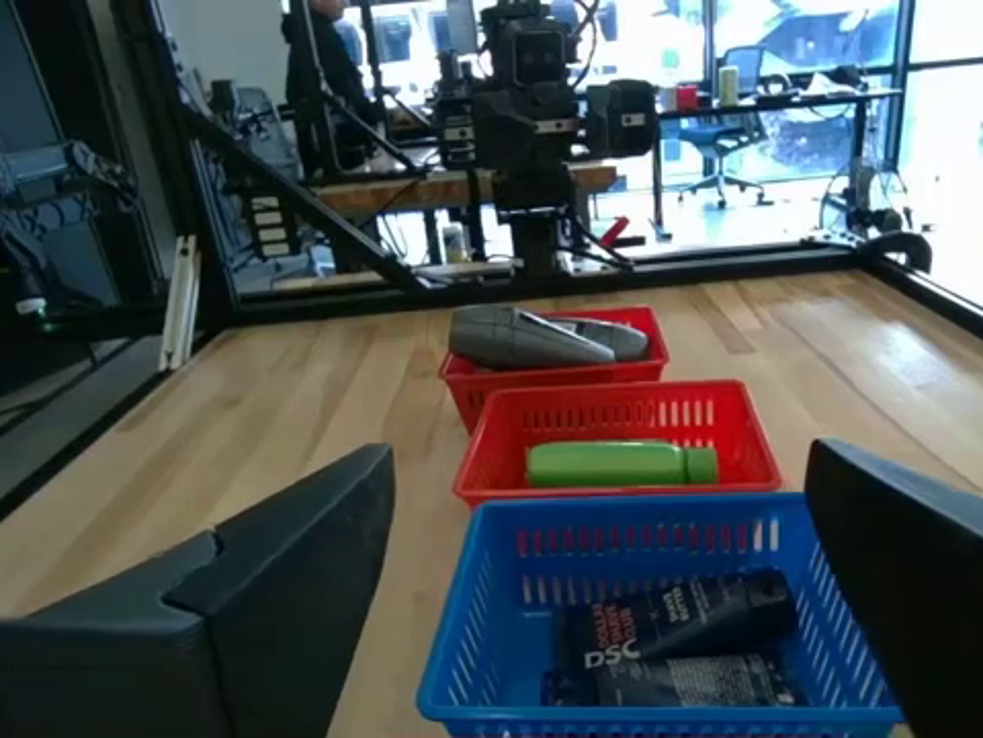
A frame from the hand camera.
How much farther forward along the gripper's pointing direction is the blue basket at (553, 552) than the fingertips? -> Roughly 0.161 m.
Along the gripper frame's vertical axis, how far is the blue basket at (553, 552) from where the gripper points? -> Down: 0.132 m.
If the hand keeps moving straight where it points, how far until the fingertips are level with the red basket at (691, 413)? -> Roughly 0.271 m.
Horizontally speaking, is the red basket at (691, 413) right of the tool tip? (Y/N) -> Y.
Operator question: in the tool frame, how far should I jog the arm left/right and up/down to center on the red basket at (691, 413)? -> Right: 0.073 m, then down: 0.111 m.
